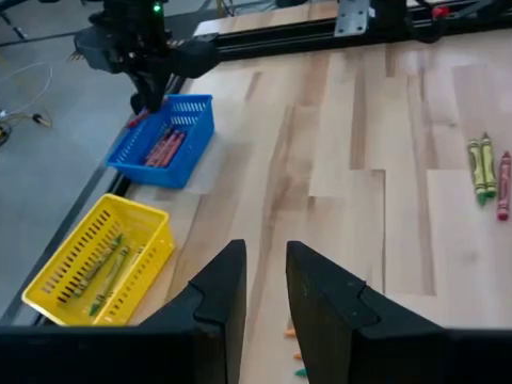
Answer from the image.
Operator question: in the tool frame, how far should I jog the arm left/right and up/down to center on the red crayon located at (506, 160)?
284 millimeters to the right, then 36 millimeters down

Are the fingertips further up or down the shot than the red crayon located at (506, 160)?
Down

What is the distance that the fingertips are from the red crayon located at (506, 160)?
About 392 millimeters

